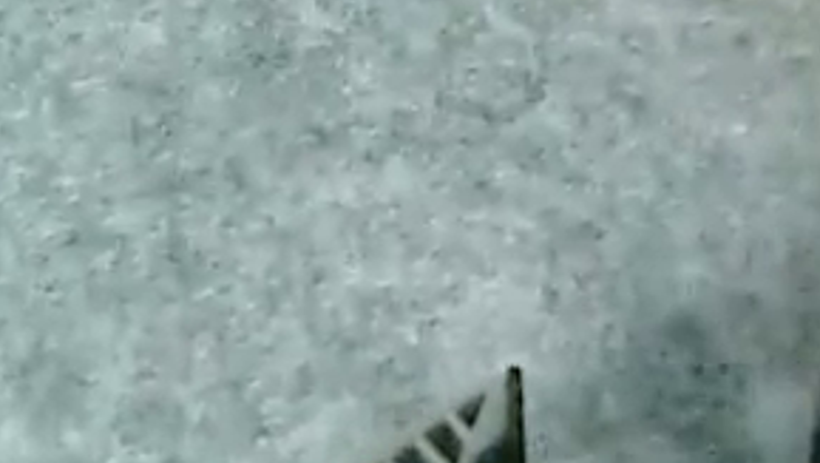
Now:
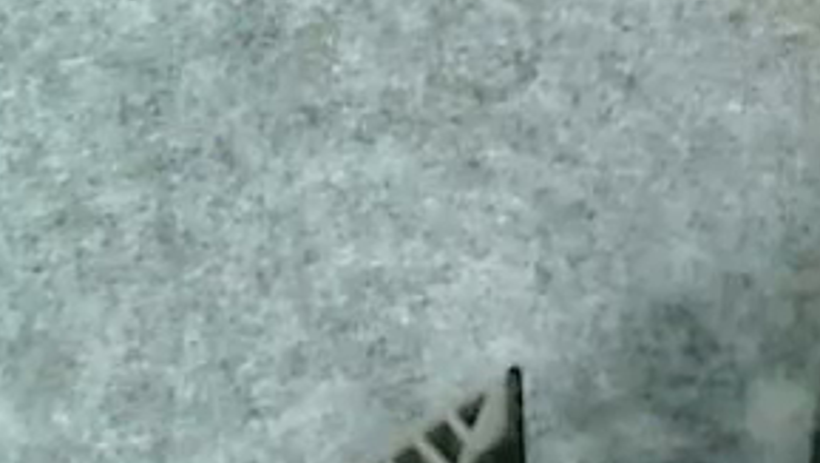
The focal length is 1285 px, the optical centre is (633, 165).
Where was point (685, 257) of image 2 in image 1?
[691, 277]
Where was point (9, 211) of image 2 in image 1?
[21, 231]
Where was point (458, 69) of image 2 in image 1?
[466, 90]
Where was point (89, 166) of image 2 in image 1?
[101, 186]
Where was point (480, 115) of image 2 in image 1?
[489, 136]
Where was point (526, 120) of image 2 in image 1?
[534, 142]
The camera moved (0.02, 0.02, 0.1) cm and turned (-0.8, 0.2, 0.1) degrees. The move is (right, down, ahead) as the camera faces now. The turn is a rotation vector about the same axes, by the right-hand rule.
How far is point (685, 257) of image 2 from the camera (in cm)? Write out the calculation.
Match in image 1: (691, 277)
Lens distortion: small
With the camera's turn undone = (691, 277) rotated by (0.8, -0.2, -0.1) degrees = (687, 259)
Disparity in x = 687 - 685 = 2 px, too small to triangulate
Depth by eye ≈ 11.6 cm
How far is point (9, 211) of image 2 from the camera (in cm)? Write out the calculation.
Match in image 1: (21, 231)
Lens distortion: small
With the camera's turn undone = (21, 231) rotated by (0.8, -0.2, -0.1) degrees = (16, 214)
Disparity in x = 16 - 9 = 7 px, too small to triangulate
Depth by eye ≈ 12.4 cm
